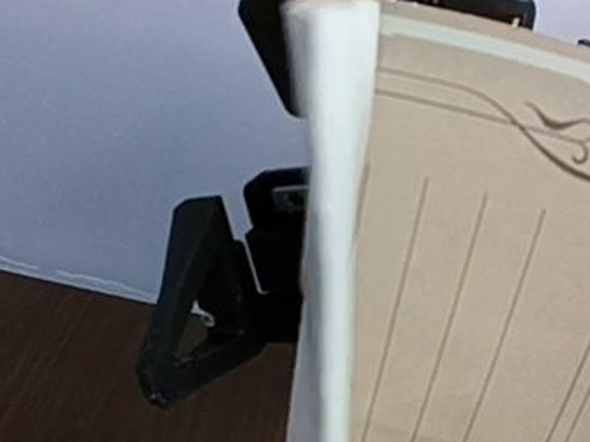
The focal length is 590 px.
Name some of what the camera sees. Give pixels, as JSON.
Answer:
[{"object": "letter", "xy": [519, 310]}]

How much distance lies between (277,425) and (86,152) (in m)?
0.418

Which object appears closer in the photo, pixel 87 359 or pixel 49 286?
pixel 87 359

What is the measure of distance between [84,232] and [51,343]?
192mm

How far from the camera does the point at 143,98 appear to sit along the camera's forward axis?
0.692m

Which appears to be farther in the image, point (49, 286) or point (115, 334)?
point (49, 286)

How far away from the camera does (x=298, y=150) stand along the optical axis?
2.295 ft

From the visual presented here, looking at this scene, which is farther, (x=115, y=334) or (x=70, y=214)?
(x=70, y=214)

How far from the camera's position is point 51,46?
0.674 metres

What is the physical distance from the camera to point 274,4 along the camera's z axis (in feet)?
0.546

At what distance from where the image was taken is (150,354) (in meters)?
0.171

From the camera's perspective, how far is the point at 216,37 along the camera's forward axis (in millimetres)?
657

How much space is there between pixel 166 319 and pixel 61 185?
63.0 cm

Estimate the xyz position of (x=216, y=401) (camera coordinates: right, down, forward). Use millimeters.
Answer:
(-84, 187, 591)

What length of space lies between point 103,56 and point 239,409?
1.456 ft

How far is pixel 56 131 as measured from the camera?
71.6 centimetres

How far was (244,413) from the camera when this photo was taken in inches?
22.89

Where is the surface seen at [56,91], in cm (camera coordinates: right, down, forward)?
(-30.0, -17.0, 69.5)
